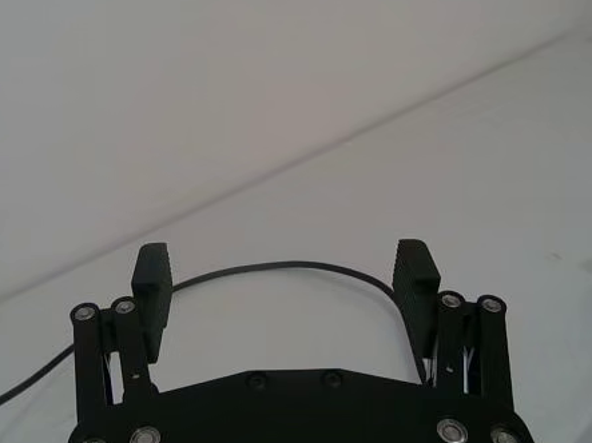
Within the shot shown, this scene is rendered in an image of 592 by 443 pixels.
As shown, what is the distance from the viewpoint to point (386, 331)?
1.130 ft

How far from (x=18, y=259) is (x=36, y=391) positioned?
12.5cm

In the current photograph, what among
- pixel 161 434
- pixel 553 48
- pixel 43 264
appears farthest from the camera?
pixel 553 48

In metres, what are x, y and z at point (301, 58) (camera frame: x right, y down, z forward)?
(0.005, -0.161, 0.515)

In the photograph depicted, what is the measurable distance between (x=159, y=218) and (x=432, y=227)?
0.242 metres

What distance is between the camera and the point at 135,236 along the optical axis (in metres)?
0.476

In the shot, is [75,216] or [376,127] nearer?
[75,216]

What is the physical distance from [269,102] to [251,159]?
0.059 metres

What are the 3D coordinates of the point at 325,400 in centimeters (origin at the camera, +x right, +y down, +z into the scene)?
(0.6, 3.7, 10.9)

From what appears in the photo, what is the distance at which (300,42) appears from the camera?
50.7cm

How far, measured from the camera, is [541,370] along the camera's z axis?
30.3 cm

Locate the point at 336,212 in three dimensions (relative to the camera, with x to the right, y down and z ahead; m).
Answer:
(0.035, -0.008, 0.467)

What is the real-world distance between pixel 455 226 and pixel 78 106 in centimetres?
31.7

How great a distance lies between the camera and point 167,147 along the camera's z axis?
46.4 centimetres

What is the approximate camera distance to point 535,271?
376 millimetres

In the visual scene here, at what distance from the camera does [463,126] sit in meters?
0.599

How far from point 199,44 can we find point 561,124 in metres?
0.399

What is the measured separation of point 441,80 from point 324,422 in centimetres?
61.2

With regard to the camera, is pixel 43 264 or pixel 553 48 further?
pixel 553 48

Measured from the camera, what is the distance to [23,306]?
42.4cm

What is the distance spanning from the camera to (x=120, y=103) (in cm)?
42.4

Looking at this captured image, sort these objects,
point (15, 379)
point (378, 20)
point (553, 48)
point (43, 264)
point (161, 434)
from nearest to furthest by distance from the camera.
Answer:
point (161, 434) < point (15, 379) < point (43, 264) < point (378, 20) < point (553, 48)

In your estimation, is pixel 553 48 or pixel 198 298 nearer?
pixel 198 298
